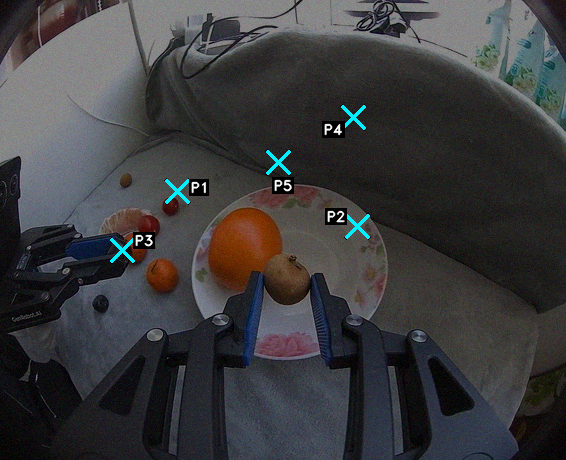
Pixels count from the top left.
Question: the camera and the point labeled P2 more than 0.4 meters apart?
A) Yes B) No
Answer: B

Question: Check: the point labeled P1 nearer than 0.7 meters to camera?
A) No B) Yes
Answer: B

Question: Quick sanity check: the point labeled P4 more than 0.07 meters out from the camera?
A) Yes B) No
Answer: A

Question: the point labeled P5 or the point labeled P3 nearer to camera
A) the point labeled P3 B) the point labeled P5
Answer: A

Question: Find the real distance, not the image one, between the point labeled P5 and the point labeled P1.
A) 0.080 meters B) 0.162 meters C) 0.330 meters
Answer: B

